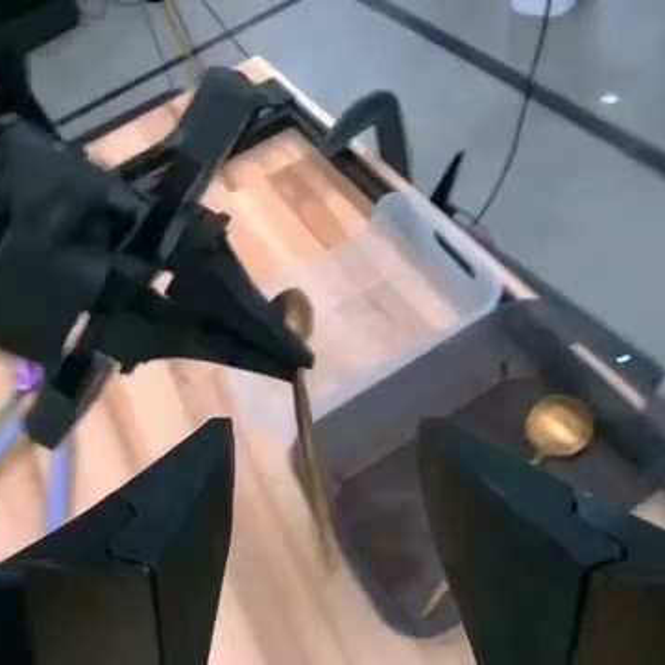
> Teleop here, how wide is the gold-toned utensil at column 560, row 423 so I can set the jaws in cm?
The gold-toned utensil at column 560, row 423: about 4.4 centimetres.
> Find the distance between the gold-toned utensil at column 560, row 423 and the camera. I need it in cm.
40.2 centimetres or so.
